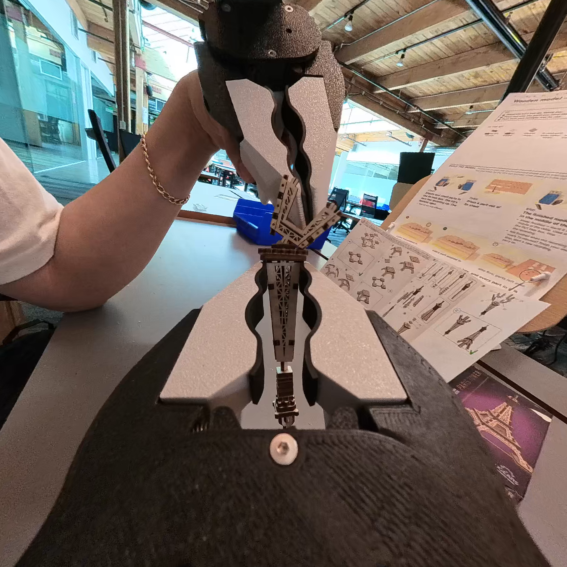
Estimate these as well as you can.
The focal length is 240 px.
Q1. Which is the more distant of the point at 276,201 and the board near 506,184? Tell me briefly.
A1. the board near 506,184

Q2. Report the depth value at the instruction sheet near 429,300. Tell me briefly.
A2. 39.3 cm.

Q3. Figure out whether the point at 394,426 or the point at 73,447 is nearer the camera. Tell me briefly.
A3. Going with the point at 394,426.

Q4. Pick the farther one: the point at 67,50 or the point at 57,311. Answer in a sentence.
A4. That would be the point at 67,50.

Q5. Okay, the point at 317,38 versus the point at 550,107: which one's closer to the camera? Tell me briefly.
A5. Looks like the point at 317,38.

